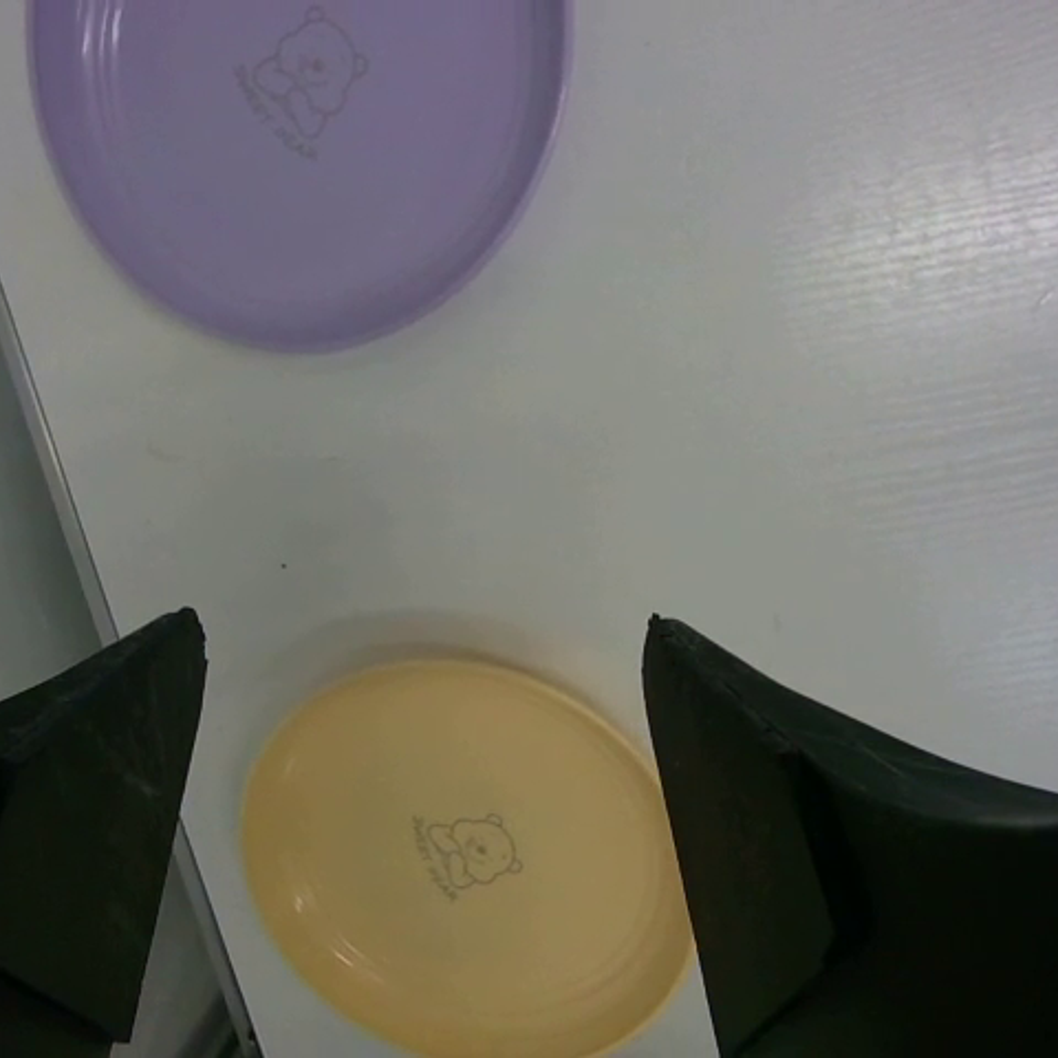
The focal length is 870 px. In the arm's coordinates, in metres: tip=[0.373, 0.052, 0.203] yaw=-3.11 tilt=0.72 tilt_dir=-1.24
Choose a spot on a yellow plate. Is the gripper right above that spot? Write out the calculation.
Yellow plate: at (461, 847)
Where the gripper would land: (574, 486)
Gap right in the picture ~ -0.048 m
Gap up in the picture ~ -0.162 m
Picture right, in the arm's axes = (cos(yaw), sin(yaw)) = (cos(-3.11), sin(-3.11)) = (-1.000, -0.032)
Picture up, in the arm's axes = (-sin(yaw), cos(yaw)) = (0.032, -1.000)
Move = gap right * picture right + gap up * picture up = -0.048 * (-1.000, -0.032) + (-0.162) * (0.032, -1.000) = (0.043, 0.164) m
New position = tip + move = (0.373, 0.052) + (0.043, 0.164) = (0.416, 0.216) m
Length of the move = sqrt(0.043**2 + 0.164**2) = 0.170 m
Lined up (within 0.02 m)? 0.170 >= 0.02, so no
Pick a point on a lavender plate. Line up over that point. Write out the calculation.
Lavender plate: at (294, 166)
Where the gripper would land: (574, 486)
Gap right in the picture ~ -0.103 m
Gap up in the picture ~ 0.120 m
Picture right, in the arm's axes = (cos(yaw), sin(yaw)) = (cos(-3.11), sin(-3.11)) = (-1.000, -0.032)
Picture up, in the arm's axes = (-sin(yaw), cos(yaw)) = (0.032, -1.000)
Move = gap right * picture right + gap up * picture up = -0.103 * (-1.000, -0.032) + 0.120 * (0.032, -1.000) = (0.107, -0.117) m
New position = tip + move = (0.373, 0.052) + (0.107, -0.117) = (0.480, -0.065) m
Length of the move = sqrt(0.107**2 + (-0.117)**2) = 0.159 m
Lined up to begin with (within 0.02 m)? 0.159 >= 0.02, so no
